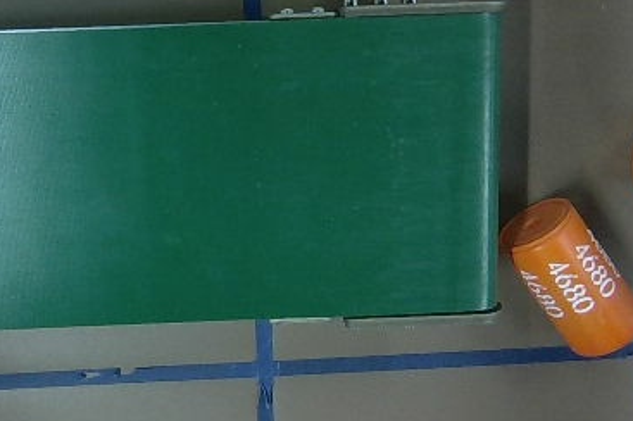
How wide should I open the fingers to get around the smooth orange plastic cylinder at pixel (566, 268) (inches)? 1.8 in
